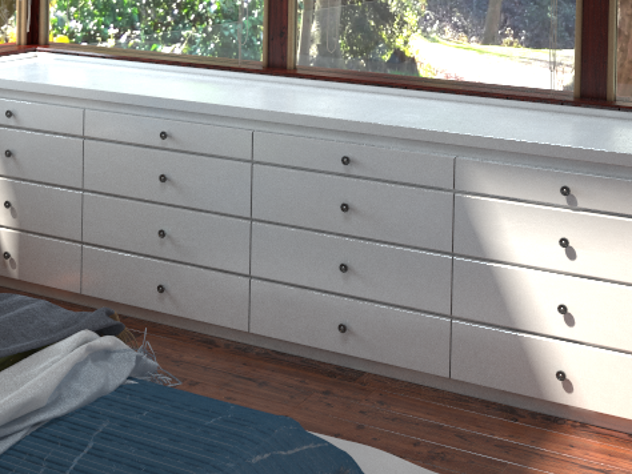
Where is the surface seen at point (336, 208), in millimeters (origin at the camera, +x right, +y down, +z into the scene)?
(72, -101, 4193)

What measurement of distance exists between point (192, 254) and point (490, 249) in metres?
1.18

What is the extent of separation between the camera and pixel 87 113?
4.62m

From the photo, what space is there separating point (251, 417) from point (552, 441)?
3.63ft

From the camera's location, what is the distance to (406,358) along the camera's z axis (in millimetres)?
4205

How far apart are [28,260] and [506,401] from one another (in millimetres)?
2018

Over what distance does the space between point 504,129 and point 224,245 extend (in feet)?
3.76

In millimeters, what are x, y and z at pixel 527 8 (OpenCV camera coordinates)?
(814, -855, 4423)

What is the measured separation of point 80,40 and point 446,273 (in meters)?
2.32

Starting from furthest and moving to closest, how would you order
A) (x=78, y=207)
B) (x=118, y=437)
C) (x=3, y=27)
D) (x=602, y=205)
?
1. (x=3, y=27)
2. (x=78, y=207)
3. (x=602, y=205)
4. (x=118, y=437)

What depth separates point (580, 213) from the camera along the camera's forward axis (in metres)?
3.79

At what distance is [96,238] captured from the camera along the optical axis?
15.5 ft

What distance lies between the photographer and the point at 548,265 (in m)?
3.88

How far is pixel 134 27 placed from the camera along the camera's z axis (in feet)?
17.4

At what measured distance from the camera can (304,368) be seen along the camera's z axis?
171 inches

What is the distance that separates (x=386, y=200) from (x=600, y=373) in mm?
859

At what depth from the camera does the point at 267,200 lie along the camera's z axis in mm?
4318

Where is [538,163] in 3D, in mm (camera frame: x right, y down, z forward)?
(714, -236, 3833)

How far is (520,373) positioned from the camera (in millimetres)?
4019

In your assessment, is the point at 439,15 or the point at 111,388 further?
the point at 439,15

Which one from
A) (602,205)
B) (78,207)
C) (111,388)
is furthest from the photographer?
(78,207)

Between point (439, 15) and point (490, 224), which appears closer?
point (490, 224)
